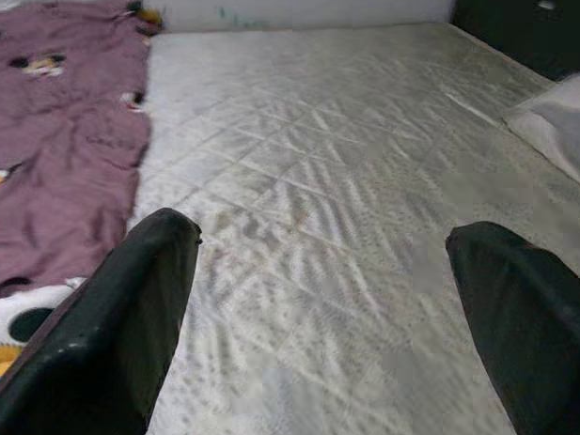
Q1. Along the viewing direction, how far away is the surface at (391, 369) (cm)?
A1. Estimated at 44 centimeters.

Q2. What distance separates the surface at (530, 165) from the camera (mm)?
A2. It's roughly 764 millimeters from the lens.

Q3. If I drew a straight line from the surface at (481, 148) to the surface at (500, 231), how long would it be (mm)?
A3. That's roughly 818 millimeters.

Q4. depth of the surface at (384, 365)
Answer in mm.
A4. Approximately 438 millimeters.

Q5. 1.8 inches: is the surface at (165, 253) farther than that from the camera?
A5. Yes.

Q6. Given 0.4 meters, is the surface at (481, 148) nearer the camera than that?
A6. No.

